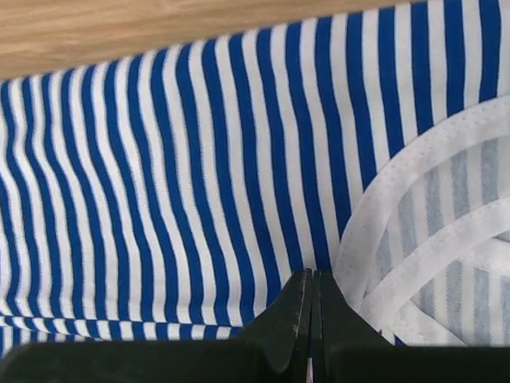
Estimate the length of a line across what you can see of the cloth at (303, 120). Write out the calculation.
Physical span ≈ 8.2 cm
Edges: (284, 26), (333, 265)
Span in pixels = √((333 − 284)² + (265 − 26)²) = 244 px
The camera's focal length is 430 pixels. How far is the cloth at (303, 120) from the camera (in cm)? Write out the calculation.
Depth = focal length × physical span / span in pixels = 430 × 8.2 / 244 = 14.5 cm
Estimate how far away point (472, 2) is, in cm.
12.7
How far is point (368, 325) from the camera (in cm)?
9.5
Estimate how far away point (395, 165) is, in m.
0.141
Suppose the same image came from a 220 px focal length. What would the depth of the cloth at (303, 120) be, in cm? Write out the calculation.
Depth = focal length × physical span / span in pixels = 220 × 8.2 / 244 = 7.4 cm
